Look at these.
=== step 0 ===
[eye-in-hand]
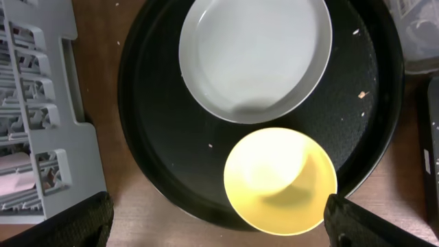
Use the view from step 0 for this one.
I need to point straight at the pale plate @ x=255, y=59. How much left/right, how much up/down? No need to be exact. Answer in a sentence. Slide 5 cm to the right and 3 cm up.
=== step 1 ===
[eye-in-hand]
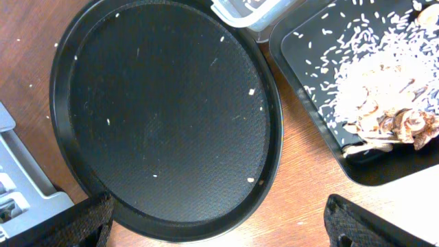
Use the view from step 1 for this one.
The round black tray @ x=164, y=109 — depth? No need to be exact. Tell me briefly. About 32 cm from the camera.
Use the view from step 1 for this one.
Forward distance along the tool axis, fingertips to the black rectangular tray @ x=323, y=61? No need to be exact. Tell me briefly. Approx. 18 cm.
